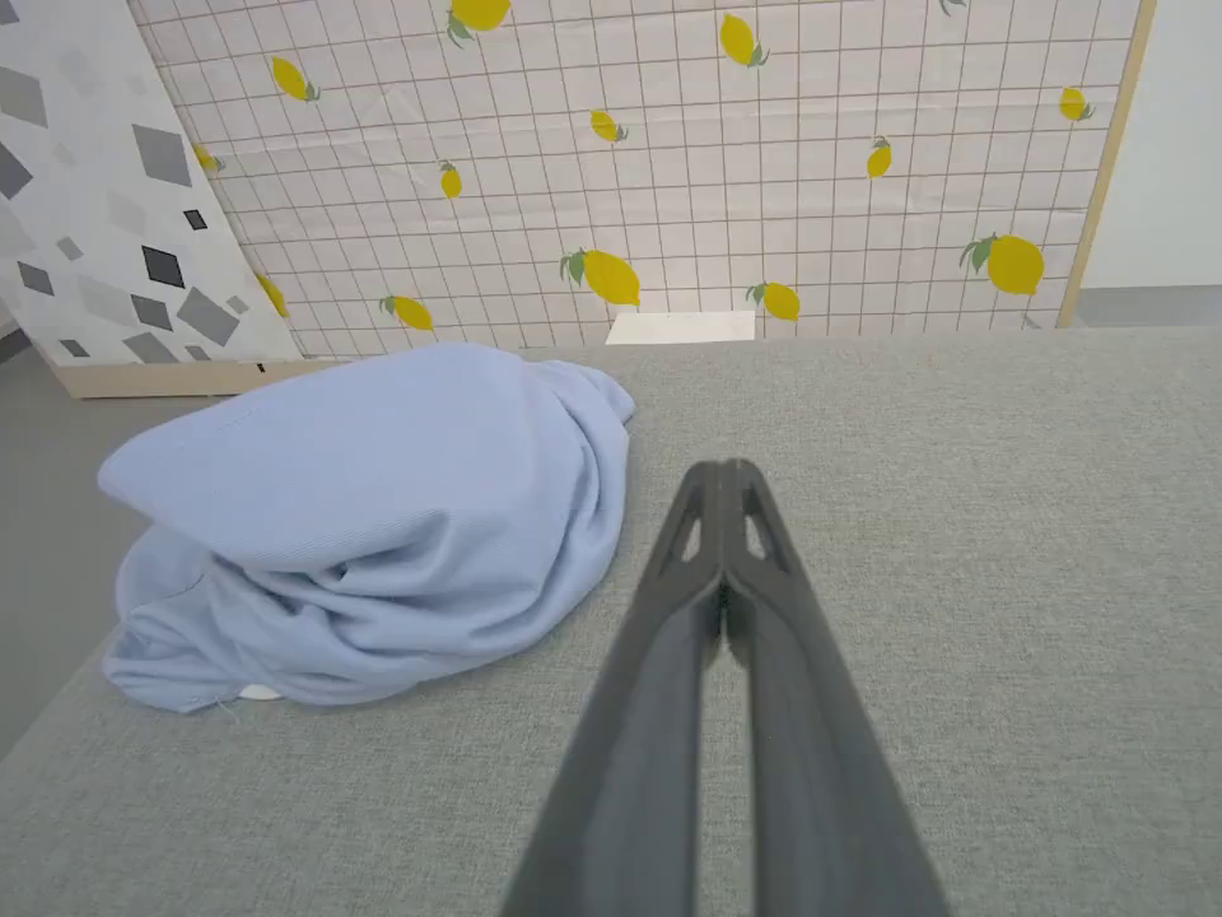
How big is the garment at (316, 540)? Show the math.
Real size ~ 23.1 cm
Endpoints: (115, 585), (625, 473)
Size in pixels = sqrt((625 - 115)**2 + (585 - 473)**2) = 522 px
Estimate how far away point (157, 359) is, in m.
1.141
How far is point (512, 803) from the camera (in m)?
0.209
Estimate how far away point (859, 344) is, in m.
0.436
